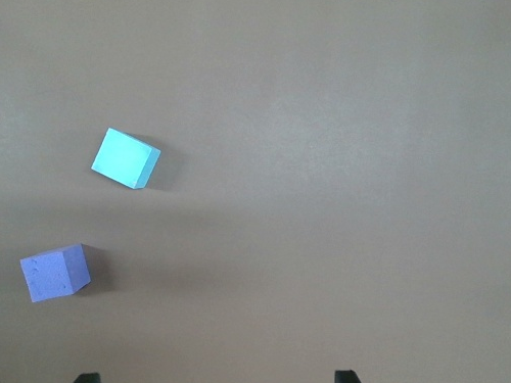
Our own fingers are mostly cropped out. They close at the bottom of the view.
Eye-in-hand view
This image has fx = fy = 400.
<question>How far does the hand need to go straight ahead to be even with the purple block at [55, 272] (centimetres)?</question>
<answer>36 cm along the approach axis.</answer>
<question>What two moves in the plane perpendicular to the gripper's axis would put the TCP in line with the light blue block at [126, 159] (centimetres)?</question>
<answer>Shift 14 cm left and 11 cm up.</answer>
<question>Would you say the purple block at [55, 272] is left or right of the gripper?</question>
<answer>left</answer>
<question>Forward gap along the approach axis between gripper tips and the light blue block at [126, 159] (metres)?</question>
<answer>0.36 m more.</answer>
